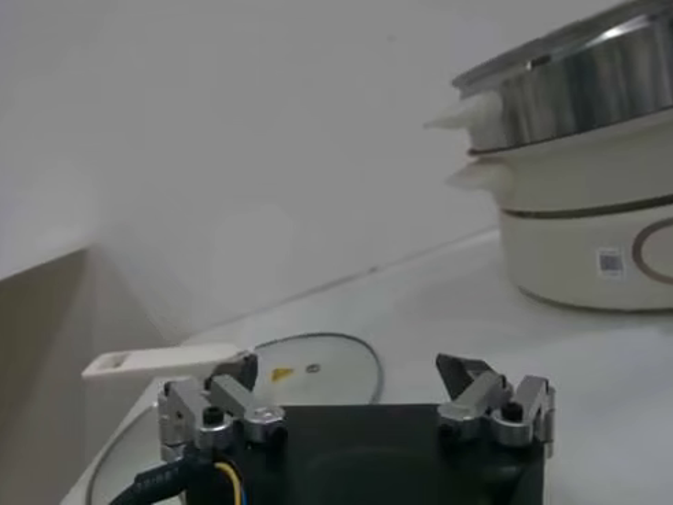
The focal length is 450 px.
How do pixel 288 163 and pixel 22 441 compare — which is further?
pixel 22 441

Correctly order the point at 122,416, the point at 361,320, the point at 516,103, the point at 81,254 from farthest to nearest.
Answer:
the point at 122,416, the point at 81,254, the point at 361,320, the point at 516,103

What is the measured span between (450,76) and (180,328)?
58.1cm

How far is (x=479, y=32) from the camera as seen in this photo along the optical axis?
65.2cm

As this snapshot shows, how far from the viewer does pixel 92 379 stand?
1.272 ft

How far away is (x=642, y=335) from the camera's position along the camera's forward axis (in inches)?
12.67

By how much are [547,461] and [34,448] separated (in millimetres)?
887

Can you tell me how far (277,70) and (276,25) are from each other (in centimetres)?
6.1

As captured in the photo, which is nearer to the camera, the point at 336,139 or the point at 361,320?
the point at 361,320

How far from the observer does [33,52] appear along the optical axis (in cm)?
64.5

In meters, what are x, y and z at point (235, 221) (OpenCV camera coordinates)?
(-0.160, -0.048, 0.709)

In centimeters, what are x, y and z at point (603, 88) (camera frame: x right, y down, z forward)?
(17.3, -10.6, 29.9)

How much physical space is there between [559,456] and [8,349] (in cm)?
84.5

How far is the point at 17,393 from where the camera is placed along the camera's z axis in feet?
2.503

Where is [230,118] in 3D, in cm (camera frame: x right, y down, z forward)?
(-15.8, -19.9, 67.2)

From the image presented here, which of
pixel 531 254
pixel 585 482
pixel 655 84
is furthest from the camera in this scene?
pixel 531 254

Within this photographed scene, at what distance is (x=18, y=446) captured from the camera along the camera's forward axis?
2.583ft

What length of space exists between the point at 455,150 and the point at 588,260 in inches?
14.94

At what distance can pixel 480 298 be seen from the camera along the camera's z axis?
48.6 cm

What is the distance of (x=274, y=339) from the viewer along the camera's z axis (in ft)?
1.942

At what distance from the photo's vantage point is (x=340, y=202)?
705mm

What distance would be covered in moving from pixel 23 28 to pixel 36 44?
26 millimetres

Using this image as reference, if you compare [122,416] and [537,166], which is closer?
[537,166]
